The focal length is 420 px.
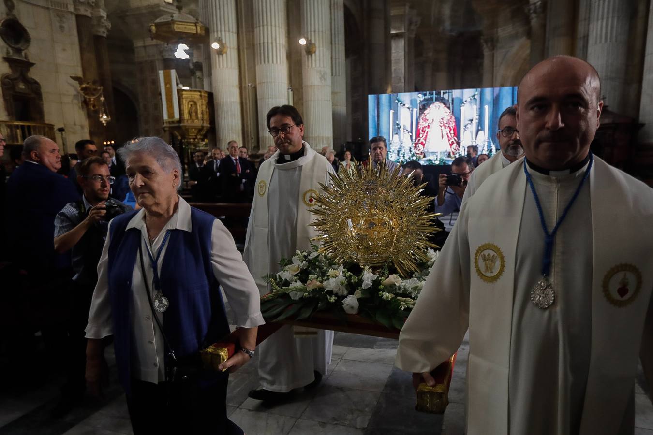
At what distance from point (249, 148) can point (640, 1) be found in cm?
991

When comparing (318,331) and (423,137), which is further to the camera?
(423,137)

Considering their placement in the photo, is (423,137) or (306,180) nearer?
(306,180)

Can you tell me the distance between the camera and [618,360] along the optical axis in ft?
4.04

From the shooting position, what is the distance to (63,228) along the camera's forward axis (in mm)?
2740

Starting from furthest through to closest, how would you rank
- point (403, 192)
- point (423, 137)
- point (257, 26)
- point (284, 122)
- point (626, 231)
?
point (423, 137), point (257, 26), point (284, 122), point (403, 192), point (626, 231)

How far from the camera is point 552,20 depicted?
1273 centimetres

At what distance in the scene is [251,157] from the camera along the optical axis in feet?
37.2

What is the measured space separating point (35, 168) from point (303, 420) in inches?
118

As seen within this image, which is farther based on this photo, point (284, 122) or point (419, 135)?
point (419, 135)

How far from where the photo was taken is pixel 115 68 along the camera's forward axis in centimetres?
2264

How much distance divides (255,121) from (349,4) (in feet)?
25.6

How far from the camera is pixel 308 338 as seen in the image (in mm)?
3123

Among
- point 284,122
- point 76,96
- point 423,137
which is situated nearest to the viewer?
point 284,122

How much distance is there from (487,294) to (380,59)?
16.6 meters

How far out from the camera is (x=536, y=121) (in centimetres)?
124

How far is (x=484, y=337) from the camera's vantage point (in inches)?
55.5

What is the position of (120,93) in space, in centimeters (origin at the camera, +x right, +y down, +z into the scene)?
(-1195, -723, 2447)

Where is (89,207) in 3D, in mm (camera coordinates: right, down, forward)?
(-1581, -66, 2812)

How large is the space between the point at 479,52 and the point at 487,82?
4691 mm

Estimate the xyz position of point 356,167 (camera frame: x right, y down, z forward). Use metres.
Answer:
(0.18, -0.30, 2.51)

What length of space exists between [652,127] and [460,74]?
1865 centimetres

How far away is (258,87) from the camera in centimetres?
1075
